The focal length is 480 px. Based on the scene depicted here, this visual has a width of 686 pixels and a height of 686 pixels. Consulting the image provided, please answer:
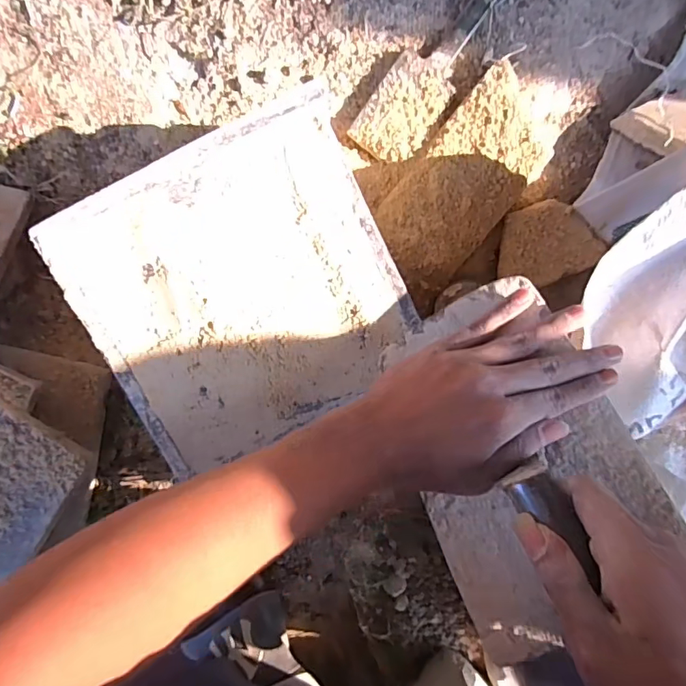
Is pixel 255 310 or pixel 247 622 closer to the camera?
pixel 255 310

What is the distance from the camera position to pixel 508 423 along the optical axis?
0.291m

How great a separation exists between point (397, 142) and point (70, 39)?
32.2 cm

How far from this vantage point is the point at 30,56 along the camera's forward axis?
0.443 meters

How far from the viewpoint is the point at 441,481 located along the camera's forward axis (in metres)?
0.304

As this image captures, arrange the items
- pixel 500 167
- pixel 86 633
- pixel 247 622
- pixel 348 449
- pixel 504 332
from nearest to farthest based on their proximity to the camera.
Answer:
1. pixel 86 633
2. pixel 348 449
3. pixel 504 332
4. pixel 500 167
5. pixel 247 622

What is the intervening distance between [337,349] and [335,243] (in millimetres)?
80

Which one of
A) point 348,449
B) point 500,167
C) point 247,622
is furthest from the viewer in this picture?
point 247,622

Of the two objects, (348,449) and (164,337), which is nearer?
(348,449)

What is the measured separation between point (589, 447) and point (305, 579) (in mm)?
361

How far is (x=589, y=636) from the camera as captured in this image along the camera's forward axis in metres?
0.222

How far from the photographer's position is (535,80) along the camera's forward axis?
468mm

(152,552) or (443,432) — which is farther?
(443,432)

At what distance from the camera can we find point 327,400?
376 millimetres

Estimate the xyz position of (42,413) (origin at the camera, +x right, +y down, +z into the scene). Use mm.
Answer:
(-297, 70, 466)

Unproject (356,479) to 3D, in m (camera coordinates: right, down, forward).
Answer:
(0.008, 0.084, 0.294)

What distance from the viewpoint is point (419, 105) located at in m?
0.451

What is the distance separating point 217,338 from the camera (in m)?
0.359

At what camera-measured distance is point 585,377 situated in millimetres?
315

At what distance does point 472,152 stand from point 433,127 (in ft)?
0.146

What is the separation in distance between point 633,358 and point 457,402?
0.606ft

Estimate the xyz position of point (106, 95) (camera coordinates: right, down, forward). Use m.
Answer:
(-0.226, -0.236, 0.451)

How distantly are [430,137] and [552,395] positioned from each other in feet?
0.898
